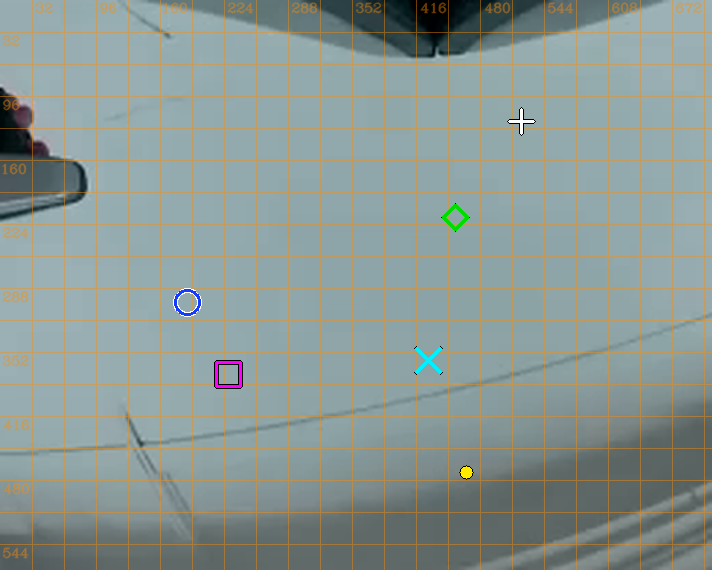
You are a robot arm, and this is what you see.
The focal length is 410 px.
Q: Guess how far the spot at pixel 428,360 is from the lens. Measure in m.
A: 1.38
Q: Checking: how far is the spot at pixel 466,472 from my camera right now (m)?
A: 1.56
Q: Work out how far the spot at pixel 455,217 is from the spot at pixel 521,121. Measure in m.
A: 0.36
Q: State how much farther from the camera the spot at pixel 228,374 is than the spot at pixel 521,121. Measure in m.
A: 0.30
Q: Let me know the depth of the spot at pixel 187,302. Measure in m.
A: 1.33
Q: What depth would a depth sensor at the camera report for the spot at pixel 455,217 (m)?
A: 1.22
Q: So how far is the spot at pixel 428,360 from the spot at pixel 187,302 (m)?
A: 0.81
